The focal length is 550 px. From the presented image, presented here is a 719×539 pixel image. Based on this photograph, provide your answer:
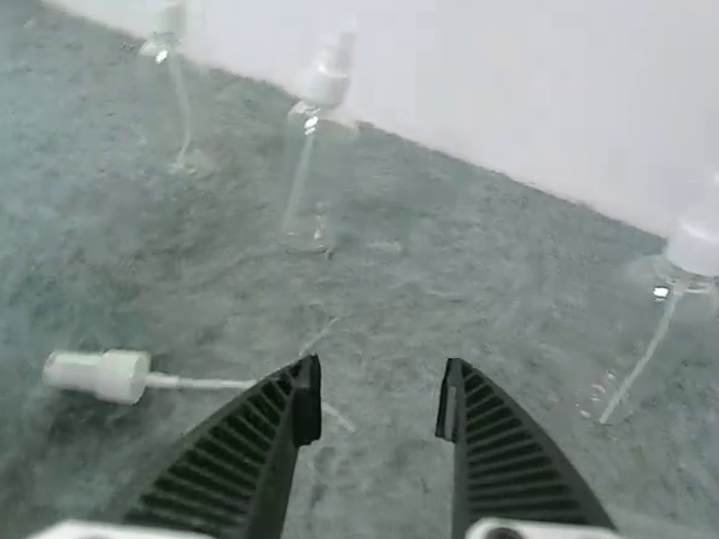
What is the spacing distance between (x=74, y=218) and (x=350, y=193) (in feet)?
0.579

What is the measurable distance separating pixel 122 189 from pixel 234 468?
1.029ft

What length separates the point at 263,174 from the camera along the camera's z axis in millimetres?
379

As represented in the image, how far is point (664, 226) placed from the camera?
0.388 m

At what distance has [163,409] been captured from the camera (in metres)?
0.261

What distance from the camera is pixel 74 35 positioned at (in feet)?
1.577

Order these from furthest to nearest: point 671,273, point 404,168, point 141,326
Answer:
point 404,168
point 141,326
point 671,273

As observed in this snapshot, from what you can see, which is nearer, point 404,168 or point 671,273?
point 671,273

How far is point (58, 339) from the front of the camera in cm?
28.2

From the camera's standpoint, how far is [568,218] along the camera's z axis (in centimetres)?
38.3

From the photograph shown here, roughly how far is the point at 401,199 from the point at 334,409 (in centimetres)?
16.4

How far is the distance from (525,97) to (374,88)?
118 millimetres

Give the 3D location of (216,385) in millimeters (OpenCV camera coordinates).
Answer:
(-71, 57, 271)

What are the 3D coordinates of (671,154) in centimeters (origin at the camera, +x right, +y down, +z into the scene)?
(20.3, -7.5, 35.8)

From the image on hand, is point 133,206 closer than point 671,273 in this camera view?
No

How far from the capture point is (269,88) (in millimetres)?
458

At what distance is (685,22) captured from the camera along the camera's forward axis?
12.22 inches

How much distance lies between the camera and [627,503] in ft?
0.815

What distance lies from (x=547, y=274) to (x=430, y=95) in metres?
0.167

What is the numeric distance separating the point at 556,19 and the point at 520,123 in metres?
0.074

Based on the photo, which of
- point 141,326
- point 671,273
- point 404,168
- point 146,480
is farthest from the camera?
point 404,168

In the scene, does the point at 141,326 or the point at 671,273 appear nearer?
the point at 671,273

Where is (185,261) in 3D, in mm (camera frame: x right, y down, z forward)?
(-104, -5, 324)
